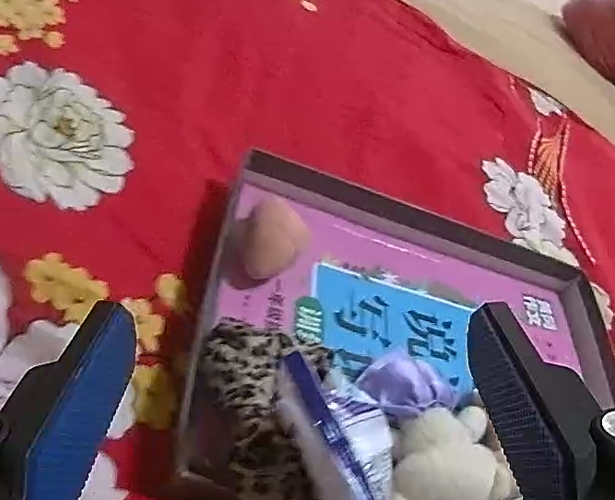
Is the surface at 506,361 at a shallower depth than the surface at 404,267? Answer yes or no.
Yes

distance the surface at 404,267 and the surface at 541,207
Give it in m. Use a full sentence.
The surface at 404,267 and the surface at 541,207 sit about 0.213 metres from each other.

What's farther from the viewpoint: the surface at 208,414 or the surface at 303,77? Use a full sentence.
Of the two, the surface at 208,414 and the surface at 303,77, the farther is the surface at 303,77.

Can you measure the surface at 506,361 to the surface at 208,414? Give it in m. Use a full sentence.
The surface at 506,361 and the surface at 208,414 are 0.187 metres apart.

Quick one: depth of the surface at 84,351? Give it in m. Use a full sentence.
From the lens, the surface at 84,351 is about 0.097 metres away.

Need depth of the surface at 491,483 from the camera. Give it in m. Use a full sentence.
The camera's distance to the surface at 491,483 comes out to 0.260 metres.

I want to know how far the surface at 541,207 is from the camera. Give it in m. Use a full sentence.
The camera is separated from the surface at 541,207 by 0.529 metres.

